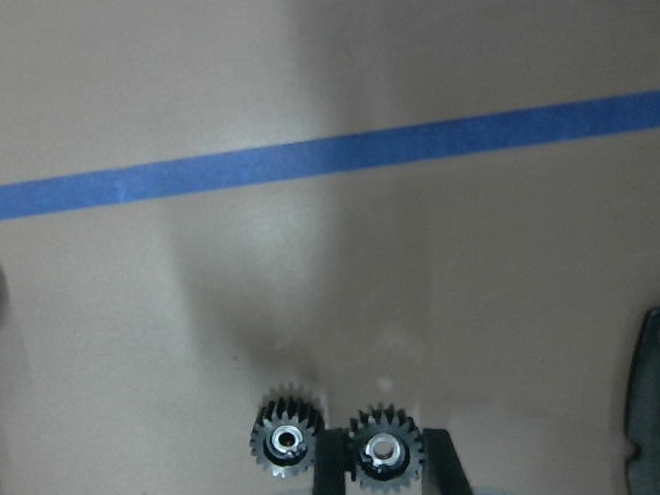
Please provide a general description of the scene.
A plain, dull beige-grey surface is crossed by a slightly slanted strip of blue tape. Near the bottom, two small dark gears with metallic centres sit side by side, one of them between the dark fingers of a gripper. Part of a dark object is visible at the right edge.
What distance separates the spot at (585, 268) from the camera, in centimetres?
16.5 cm
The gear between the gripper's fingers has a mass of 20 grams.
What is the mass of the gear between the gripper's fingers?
The gear between the gripper's fingers has a mass of 20 grams.
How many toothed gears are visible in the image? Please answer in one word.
Two
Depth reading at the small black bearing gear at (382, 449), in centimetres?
15.0 cm
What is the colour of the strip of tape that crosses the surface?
Blue
